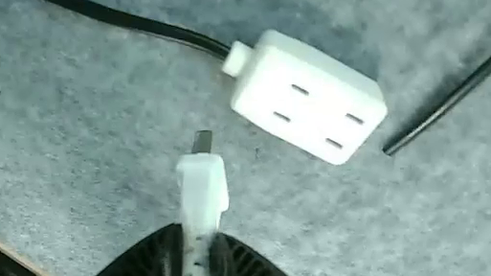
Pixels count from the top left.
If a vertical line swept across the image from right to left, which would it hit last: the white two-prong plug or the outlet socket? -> the white two-prong plug
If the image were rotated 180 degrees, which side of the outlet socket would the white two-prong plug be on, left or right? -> right
